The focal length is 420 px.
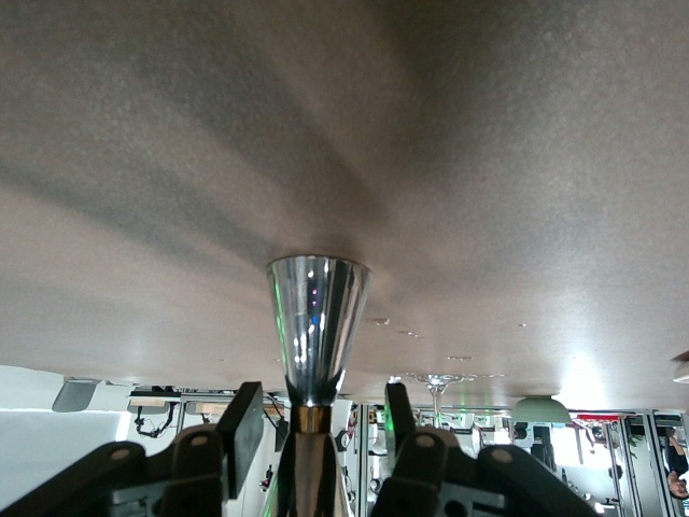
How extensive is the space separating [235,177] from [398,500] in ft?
0.256

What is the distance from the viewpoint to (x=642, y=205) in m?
0.101

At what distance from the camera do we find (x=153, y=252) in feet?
0.467

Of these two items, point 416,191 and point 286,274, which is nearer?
point 416,191

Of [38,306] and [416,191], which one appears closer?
[416,191]

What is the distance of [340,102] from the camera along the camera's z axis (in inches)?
2.80

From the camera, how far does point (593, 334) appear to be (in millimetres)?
252

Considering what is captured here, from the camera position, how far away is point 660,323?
21.8 cm

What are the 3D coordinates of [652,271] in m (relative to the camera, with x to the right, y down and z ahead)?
(0.107, 0.003, 0.145)

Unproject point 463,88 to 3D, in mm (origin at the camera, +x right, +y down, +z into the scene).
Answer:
(19, -28, 67)

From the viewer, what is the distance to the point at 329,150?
0.084 m

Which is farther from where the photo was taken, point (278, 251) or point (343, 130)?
point (278, 251)

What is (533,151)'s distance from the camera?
0.082 metres

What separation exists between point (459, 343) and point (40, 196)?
0.836ft

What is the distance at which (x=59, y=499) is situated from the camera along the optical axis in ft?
0.299

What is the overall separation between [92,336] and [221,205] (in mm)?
281
